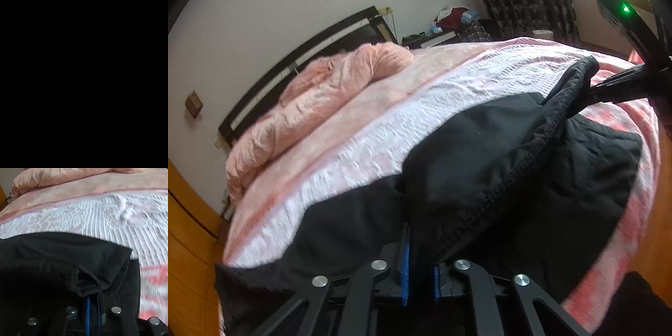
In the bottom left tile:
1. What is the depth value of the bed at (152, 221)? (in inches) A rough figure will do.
That's 10 inches.
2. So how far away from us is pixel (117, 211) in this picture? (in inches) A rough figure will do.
Depth: 13 inches.
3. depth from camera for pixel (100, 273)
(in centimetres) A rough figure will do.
17 centimetres.
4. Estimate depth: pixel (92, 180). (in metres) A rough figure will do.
Maybe 0.67 metres.
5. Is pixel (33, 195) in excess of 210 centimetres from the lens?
No
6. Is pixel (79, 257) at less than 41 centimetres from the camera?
Yes
